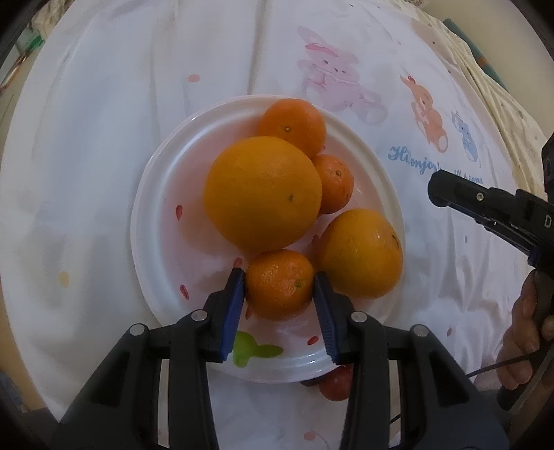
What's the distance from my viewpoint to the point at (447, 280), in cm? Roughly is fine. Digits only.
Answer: 19
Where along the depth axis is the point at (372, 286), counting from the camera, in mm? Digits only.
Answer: 116
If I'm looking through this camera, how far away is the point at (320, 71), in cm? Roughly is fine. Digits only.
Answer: 18
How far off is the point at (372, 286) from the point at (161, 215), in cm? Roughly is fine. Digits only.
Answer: 13
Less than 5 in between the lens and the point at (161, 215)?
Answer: yes
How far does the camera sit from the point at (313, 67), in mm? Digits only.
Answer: 181
